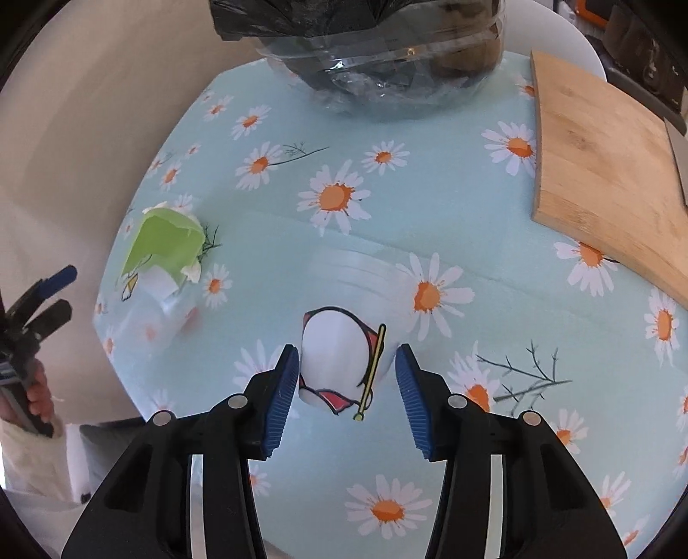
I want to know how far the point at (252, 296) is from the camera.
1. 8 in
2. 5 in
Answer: 1. 8 in
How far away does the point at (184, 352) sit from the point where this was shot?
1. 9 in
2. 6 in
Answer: 1. 9 in
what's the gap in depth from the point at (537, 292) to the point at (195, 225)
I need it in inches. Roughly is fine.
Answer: 3 in
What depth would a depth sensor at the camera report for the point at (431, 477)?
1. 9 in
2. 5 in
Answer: 2. 5 in
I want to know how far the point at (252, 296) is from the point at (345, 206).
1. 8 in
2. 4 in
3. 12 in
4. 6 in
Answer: 2. 4 in
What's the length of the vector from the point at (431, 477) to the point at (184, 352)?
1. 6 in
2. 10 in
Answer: 2. 10 in
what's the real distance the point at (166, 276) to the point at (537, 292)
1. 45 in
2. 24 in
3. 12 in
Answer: 3. 12 in
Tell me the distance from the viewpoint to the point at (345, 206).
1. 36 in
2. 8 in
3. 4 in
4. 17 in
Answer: 2. 8 in
